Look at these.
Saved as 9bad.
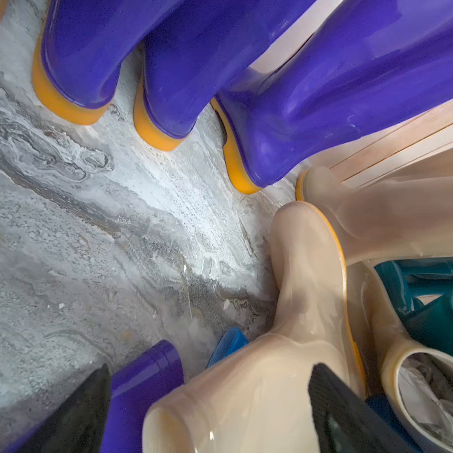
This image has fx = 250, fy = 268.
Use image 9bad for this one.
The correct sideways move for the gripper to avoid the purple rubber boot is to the left.
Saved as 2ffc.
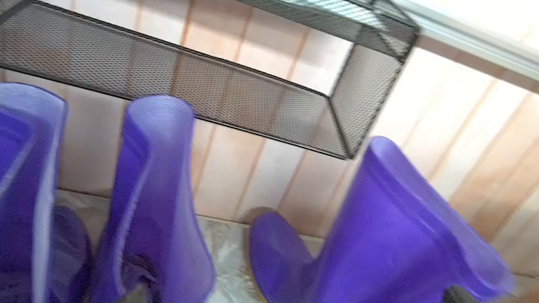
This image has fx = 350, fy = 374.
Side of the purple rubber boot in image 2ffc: right.
